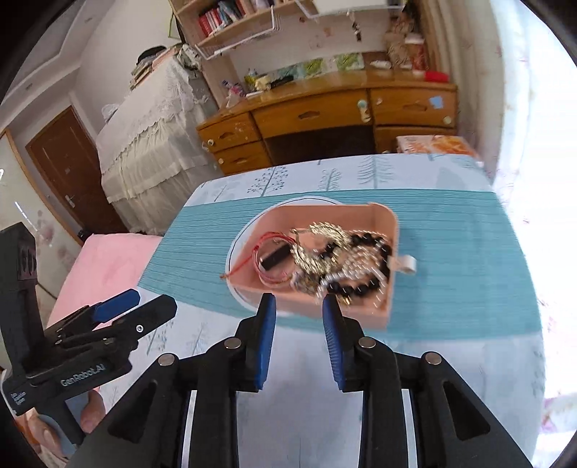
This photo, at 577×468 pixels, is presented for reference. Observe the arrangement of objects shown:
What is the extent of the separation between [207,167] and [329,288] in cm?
118.6

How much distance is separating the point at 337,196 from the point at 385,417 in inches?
11.13

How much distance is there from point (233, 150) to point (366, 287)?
99.3 cm

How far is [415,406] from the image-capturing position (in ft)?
0.166

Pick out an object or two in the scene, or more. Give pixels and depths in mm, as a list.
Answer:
- jewelry (332, 259): 213 mm
- box (361, 313): 149 mm

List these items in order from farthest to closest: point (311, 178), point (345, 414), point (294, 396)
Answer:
1. point (311, 178)
2. point (294, 396)
3. point (345, 414)

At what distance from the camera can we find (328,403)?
14.0cm

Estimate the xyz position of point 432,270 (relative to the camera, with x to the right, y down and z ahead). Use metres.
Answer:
(0.130, 0.022, 0.184)

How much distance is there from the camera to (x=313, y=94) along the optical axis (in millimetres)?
656

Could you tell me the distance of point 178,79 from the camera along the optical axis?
79.3 centimetres

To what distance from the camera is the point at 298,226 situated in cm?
26.4

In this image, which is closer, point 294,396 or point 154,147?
point 294,396

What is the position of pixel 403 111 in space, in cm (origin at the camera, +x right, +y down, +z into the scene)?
(36.7, -47.2, 59.1)

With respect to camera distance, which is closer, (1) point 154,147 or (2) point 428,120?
(2) point 428,120

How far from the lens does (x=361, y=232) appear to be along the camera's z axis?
0.231 metres

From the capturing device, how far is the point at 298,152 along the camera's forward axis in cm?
88.9

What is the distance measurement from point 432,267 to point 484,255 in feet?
0.215

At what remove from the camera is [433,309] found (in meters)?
0.160
